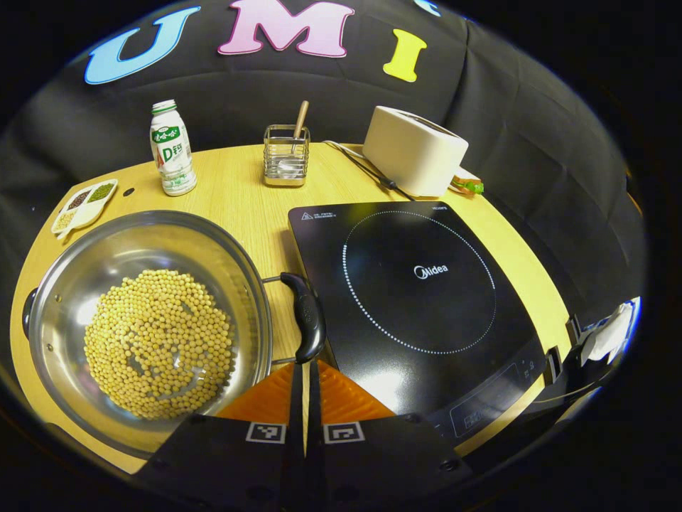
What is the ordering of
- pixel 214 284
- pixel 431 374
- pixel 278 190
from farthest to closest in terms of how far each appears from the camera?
pixel 278 190
pixel 214 284
pixel 431 374

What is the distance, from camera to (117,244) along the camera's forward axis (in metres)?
0.164

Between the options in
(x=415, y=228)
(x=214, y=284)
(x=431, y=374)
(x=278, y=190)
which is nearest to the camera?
(x=431, y=374)

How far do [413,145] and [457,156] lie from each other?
87 millimetres

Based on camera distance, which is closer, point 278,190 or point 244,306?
point 244,306

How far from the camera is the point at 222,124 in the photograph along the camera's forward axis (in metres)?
0.464

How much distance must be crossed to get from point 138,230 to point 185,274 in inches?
3.27

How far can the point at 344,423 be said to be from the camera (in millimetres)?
65

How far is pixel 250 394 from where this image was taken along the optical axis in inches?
3.36

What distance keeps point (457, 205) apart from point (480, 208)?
91mm

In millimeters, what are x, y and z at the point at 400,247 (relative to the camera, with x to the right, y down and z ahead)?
(65, -10, 241)

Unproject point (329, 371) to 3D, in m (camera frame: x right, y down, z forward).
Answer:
(-0.004, 0.077, 0.118)

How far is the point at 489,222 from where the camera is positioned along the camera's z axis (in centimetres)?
42.7

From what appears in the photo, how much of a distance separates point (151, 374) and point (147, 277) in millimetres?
123

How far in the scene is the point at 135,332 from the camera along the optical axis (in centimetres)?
14.6

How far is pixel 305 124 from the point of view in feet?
1.890

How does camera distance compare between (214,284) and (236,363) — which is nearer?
(236,363)

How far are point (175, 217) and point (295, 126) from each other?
0.965 feet

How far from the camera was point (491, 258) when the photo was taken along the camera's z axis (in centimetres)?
26.7

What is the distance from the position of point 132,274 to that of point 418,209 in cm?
37.9

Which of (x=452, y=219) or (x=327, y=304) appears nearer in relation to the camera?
(x=327, y=304)

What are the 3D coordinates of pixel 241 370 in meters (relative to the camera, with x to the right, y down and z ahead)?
(-0.081, 0.114, 0.159)

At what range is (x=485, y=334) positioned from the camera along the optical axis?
18.9 cm
